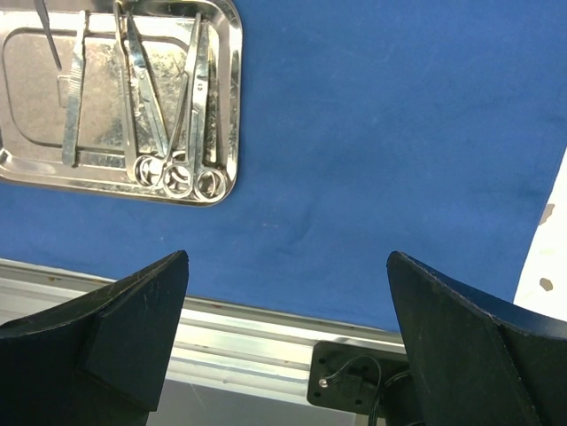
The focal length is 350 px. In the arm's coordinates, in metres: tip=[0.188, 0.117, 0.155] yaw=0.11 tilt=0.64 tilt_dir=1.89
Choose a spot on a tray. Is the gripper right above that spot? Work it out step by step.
Tray: pixel (34, 89)
Where the gripper would land: (316, 196)
Gap right in the image ≈ -0.240 m
Gap up in the image ≈ 0.087 m
Image right, in the arm's axes = (cos(yaw), sin(yaw)) = (cos(0.11), sin(0.11)) = (0.994, 0.110)
Image up, in the arm's axes = (-sin(yaw), cos(yaw)) = (-0.110, 0.994)
Move = gap right × image right + gap up × image up = -0.240 × (0.994, 0.110) + 0.087 × (-0.110, 0.994) = (-0.248, 0.060) m
New position = tip + move = (0.188, 0.117) + (-0.248, 0.060) = (-0.060, 0.177) m
Distance to move = √((-0.248)² + 0.060²) = 0.255 m
Lined up (within 0.02 m)? 0.255 ≥ 0.02, so no
